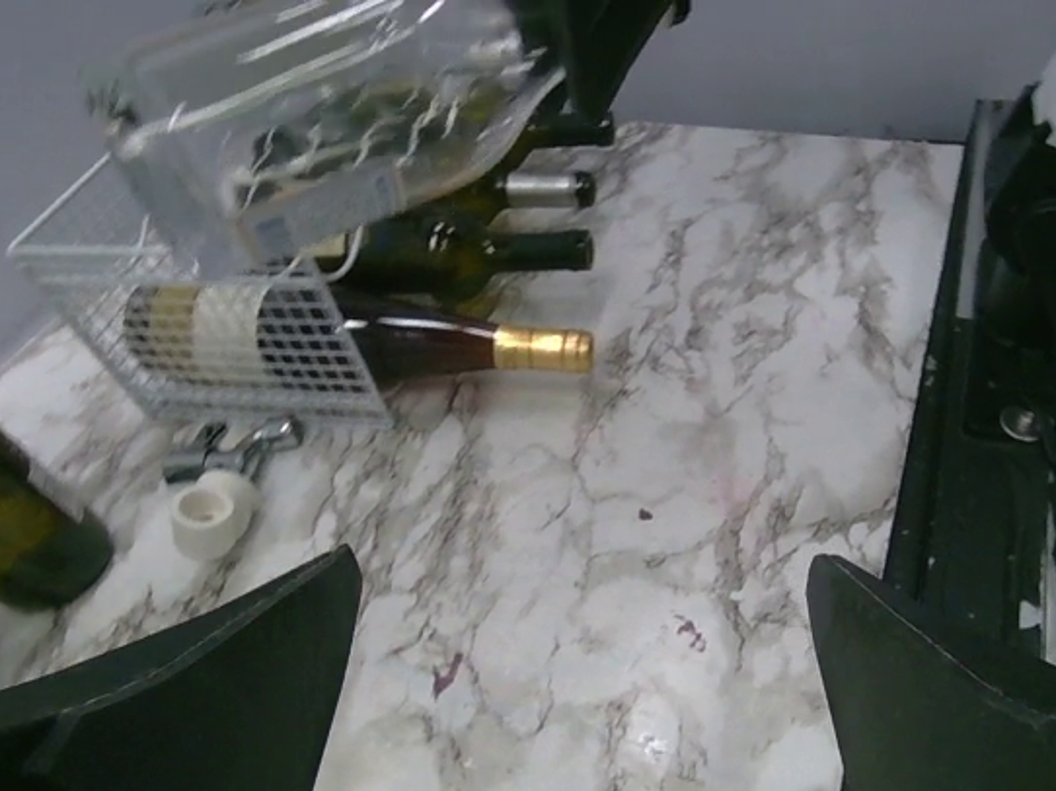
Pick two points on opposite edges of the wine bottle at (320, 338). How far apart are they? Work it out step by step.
Physical size ≈ 32.2 cm
Endpoints: (125, 338), (591, 338)
Apparent size = 591 − 125 = 466 px
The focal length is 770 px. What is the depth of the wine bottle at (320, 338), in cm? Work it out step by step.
Distance = focal length × physical size ÷ apparent size = 770 × 32.2 ÷ 466 = 53.2 cm
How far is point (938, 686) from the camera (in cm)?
9.0
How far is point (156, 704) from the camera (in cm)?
8.5
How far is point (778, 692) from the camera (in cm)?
38.7
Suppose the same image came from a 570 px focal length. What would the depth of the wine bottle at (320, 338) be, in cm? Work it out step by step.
Distance = focal length × physical size ÷ apparent size = 570 × 32.2 ÷ 466 = 39.4 cm
